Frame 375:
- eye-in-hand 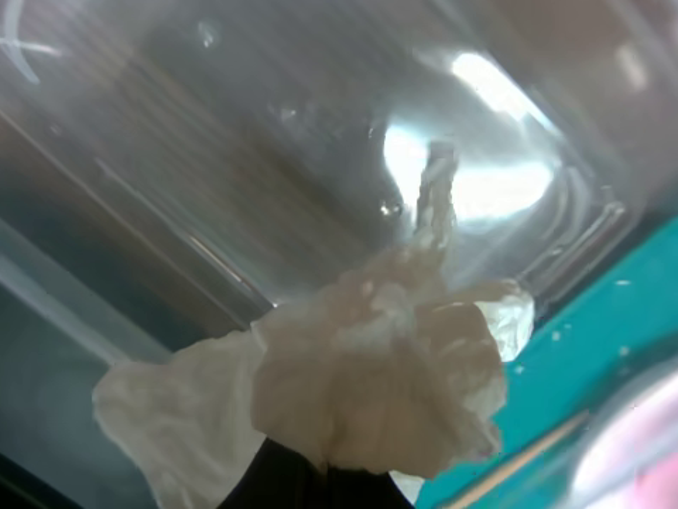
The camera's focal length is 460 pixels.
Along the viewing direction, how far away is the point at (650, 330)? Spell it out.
two hundred fifty-four millimetres
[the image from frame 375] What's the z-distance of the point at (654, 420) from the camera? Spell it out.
two hundred sixty-three millimetres
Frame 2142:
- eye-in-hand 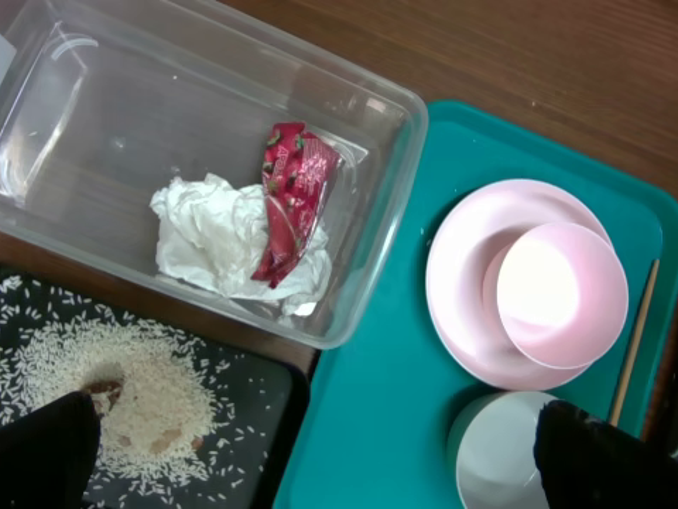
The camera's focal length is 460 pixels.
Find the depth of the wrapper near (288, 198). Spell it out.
three hundred fifty millimetres
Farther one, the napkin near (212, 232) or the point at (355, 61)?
the point at (355, 61)
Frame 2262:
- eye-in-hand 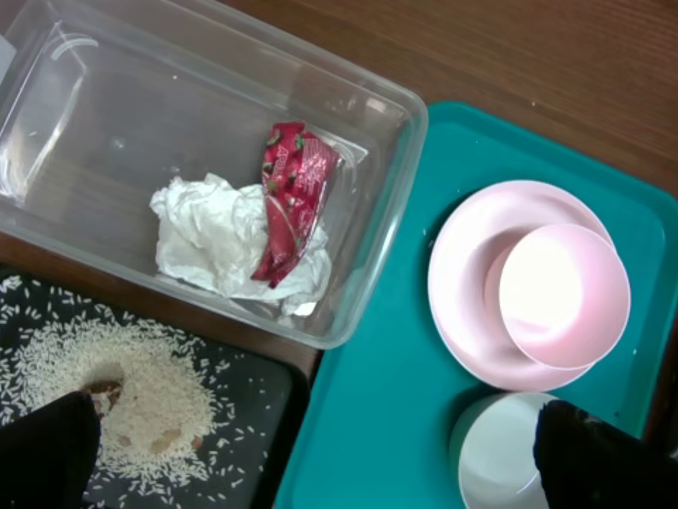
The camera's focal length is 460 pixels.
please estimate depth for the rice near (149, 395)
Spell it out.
three hundred fifty-nine millimetres
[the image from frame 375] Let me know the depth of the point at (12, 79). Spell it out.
two hundred fourteen millimetres
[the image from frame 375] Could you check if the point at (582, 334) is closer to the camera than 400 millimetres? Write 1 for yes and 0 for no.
1
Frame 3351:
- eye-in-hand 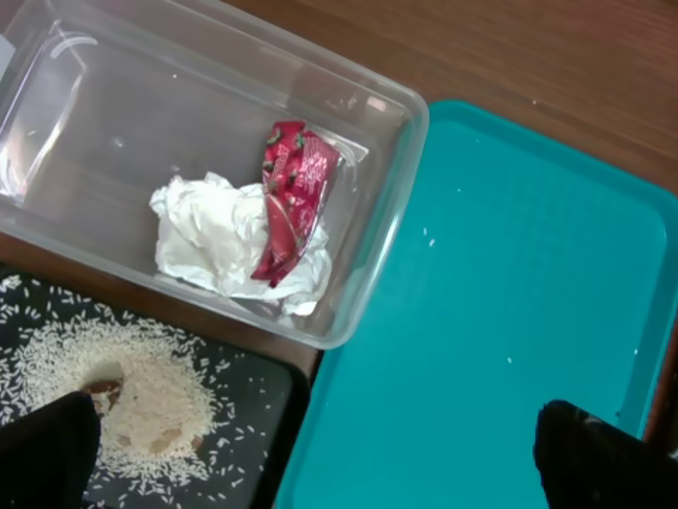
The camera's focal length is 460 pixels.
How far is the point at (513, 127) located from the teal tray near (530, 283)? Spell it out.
one hundred forty-three millimetres
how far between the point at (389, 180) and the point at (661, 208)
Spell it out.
two hundred ninety-one millimetres
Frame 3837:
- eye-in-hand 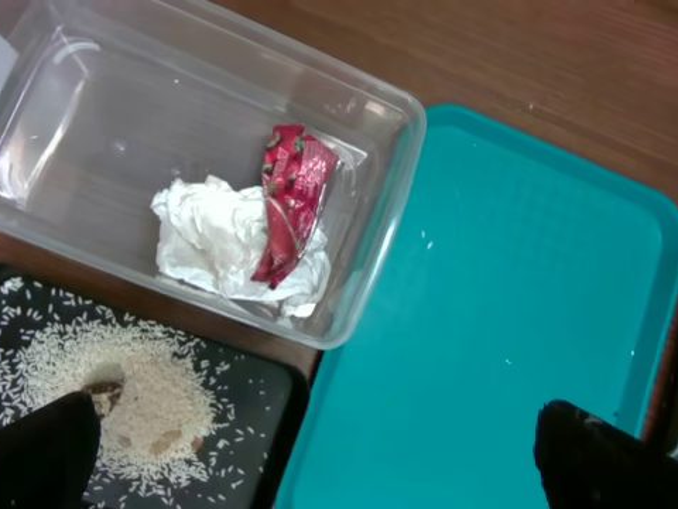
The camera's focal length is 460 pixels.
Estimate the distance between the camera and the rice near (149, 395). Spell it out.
three hundred sixty-one millimetres
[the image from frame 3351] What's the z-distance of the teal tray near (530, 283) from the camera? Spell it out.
four hundred thirty millimetres
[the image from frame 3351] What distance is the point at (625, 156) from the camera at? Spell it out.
four hundred sixty-three millimetres
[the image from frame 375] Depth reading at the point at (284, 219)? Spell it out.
two hundred thirty-five millimetres
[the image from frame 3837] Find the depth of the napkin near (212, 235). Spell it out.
three hundred thirty-nine millimetres
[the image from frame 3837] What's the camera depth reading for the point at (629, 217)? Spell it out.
four hundred sixty millimetres
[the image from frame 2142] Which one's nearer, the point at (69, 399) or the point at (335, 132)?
the point at (69, 399)
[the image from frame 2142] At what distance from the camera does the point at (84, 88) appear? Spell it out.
three hundred sixty-eight millimetres
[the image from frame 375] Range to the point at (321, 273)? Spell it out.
two hundred forty-three millimetres
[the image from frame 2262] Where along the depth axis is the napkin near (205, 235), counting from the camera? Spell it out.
three hundred thirty-five millimetres
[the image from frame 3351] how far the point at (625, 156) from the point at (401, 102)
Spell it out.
two hundred eighty-two millimetres
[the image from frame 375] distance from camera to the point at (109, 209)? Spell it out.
two hundred thirty-two millimetres
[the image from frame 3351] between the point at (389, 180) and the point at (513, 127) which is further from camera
the point at (513, 127)
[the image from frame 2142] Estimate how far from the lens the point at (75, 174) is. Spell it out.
three hundred sixty-two millimetres
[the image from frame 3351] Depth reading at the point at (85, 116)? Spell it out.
three hundred sixty-eight millimetres
